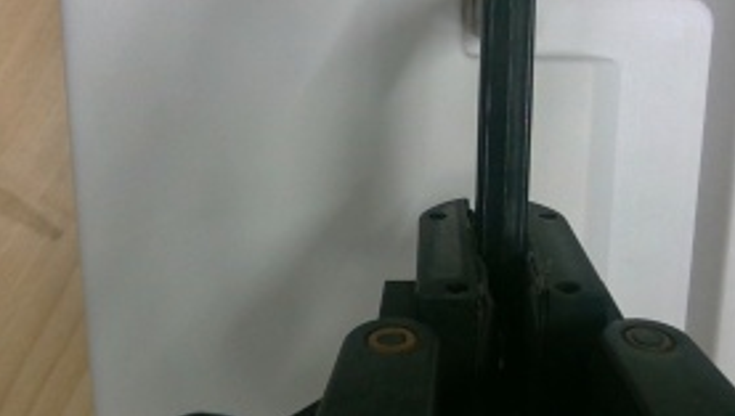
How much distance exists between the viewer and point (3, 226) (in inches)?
9.09

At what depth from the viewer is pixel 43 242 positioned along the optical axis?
0.23 metres

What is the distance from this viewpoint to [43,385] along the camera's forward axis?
9.48 inches

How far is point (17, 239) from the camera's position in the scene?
23.2cm

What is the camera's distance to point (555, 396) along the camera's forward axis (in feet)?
0.24

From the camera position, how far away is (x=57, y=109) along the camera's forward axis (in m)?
0.22

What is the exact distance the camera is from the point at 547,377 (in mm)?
73

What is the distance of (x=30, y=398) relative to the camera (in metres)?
0.24

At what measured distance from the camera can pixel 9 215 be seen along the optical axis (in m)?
0.23
